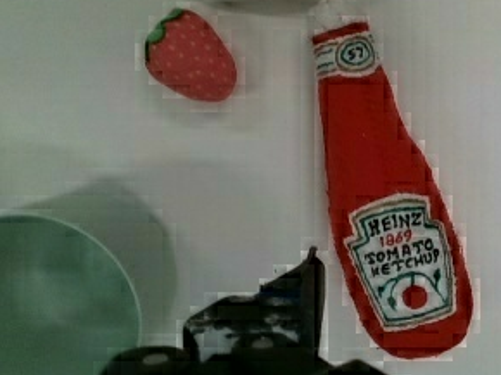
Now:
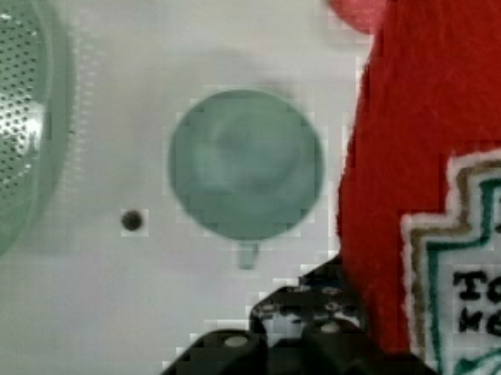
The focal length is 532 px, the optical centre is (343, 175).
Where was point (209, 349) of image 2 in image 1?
on the gripper
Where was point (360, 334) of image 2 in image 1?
on the gripper
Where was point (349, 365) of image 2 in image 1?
on the gripper
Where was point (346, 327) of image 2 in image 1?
on the gripper
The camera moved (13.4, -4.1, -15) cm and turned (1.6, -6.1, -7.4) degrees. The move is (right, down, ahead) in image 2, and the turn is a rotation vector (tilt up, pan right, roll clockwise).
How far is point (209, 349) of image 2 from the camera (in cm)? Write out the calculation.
Same point in image 1: it moves with the camera, so can't triangulate
Depth by eye ≈ 9.8 cm
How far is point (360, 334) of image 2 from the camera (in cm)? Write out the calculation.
Same point in image 1: it moves with the camera, so can't triangulate
Depth by eye ≈ 10.5 cm
